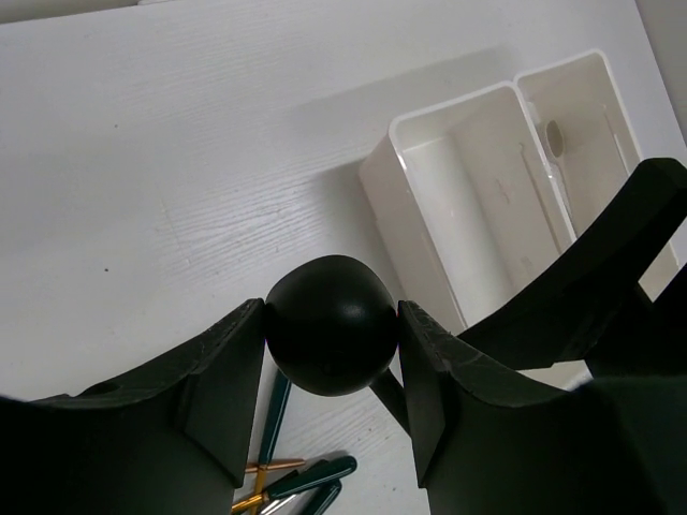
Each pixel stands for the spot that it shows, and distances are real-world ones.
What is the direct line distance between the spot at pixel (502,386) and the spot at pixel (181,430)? 5.5 cm
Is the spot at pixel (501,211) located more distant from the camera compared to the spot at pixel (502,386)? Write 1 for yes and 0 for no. 1
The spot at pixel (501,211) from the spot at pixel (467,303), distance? 10.1 cm
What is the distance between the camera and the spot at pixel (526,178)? 39.0 cm
